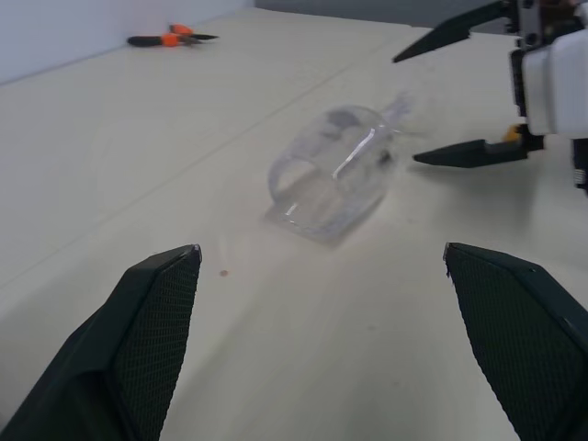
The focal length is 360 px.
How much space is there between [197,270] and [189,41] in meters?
0.617

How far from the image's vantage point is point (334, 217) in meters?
0.258

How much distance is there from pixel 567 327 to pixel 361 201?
8.34 inches

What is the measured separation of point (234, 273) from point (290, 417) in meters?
0.093

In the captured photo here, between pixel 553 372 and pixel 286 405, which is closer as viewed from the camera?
pixel 553 372

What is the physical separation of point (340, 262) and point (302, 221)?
0.146 feet

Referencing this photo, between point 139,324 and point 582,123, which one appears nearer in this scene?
point 139,324

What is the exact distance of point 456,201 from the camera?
26.8cm

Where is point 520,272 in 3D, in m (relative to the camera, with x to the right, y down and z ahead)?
(0.047, 0.010, 0.074)

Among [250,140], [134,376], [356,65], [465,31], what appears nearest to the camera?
[134,376]

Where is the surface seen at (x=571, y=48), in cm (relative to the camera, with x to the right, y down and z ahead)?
(12.3, -7.7, 15.8)

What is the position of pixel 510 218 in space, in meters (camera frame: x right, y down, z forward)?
(0.151, -0.003, 0.250)

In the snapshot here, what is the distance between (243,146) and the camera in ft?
1.134

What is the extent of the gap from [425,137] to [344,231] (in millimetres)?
147

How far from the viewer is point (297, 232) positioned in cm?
25.1

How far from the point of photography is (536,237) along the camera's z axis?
0.234m

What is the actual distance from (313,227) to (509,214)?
5.46 inches

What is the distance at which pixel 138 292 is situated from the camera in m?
0.069

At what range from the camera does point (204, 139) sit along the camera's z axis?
0.359 m

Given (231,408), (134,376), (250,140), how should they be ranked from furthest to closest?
(250,140), (231,408), (134,376)

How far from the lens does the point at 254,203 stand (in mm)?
277

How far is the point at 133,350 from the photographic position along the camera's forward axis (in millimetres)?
62
